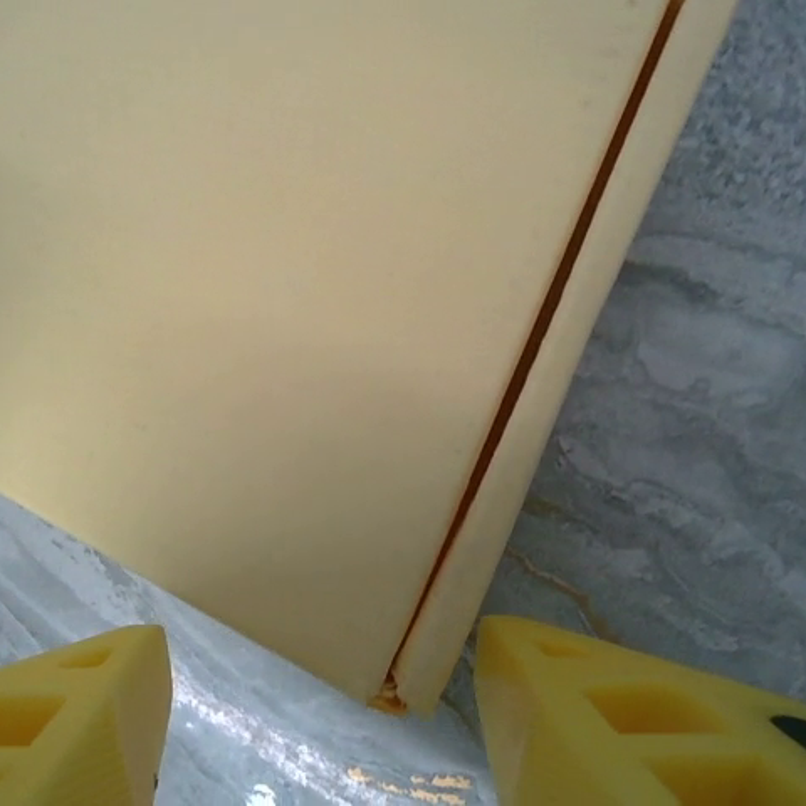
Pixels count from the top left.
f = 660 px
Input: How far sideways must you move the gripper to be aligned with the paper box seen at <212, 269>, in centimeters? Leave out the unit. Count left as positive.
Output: +1.6
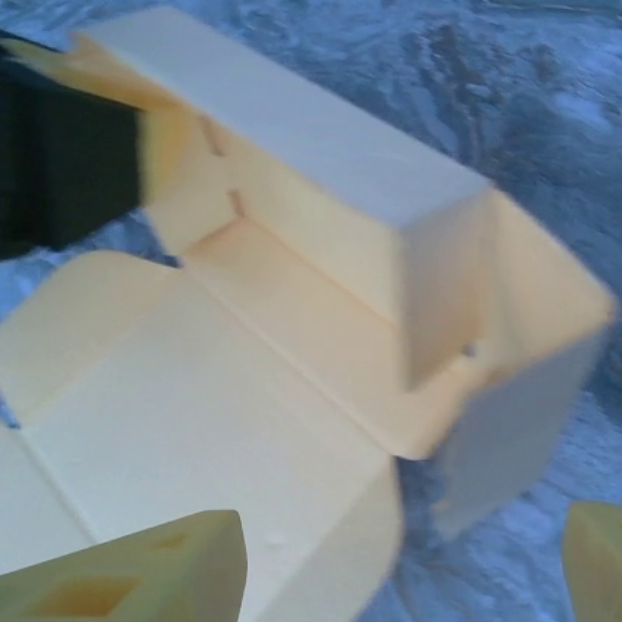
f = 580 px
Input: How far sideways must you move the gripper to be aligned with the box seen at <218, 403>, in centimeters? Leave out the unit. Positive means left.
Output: +7.3
